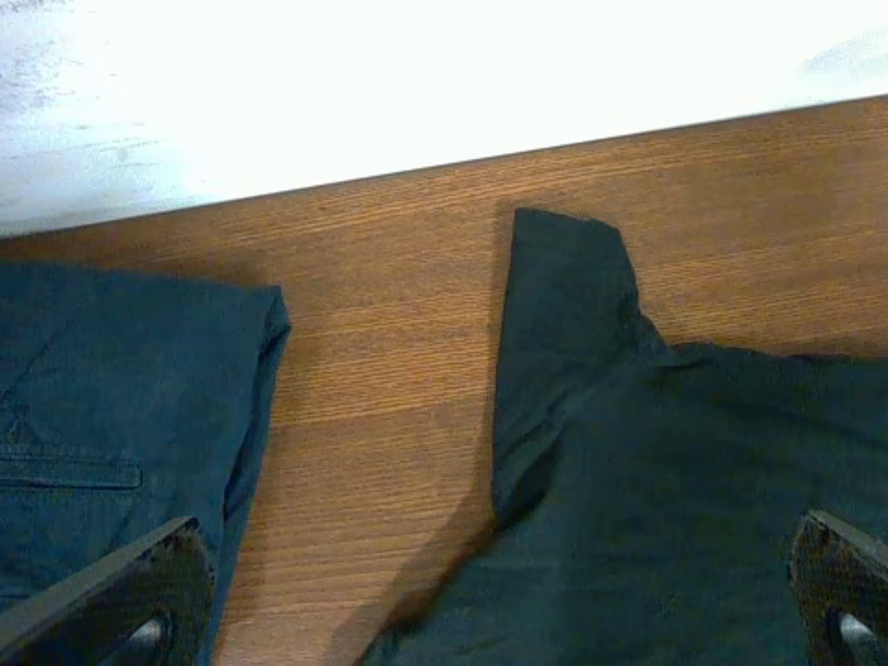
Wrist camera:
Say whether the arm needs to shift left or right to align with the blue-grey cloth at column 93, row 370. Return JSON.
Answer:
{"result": "left"}
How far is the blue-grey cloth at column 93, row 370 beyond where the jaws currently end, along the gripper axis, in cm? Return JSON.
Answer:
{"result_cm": 20.4}
